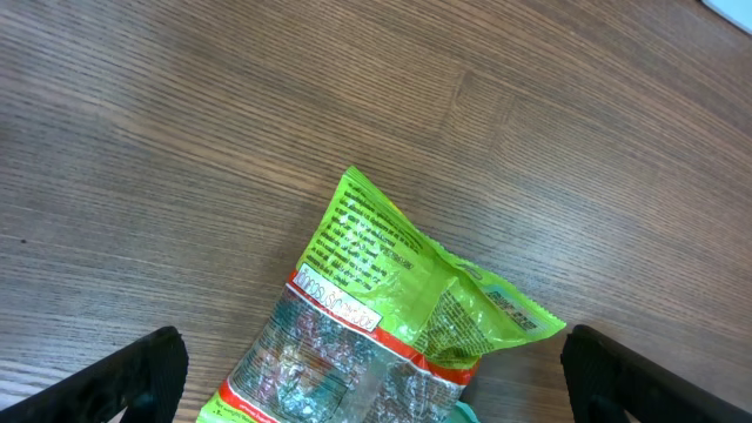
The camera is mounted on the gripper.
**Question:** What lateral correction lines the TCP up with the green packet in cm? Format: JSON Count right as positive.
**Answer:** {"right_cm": 0.9}

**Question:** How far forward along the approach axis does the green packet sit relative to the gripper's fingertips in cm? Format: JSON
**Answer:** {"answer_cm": 7.8}

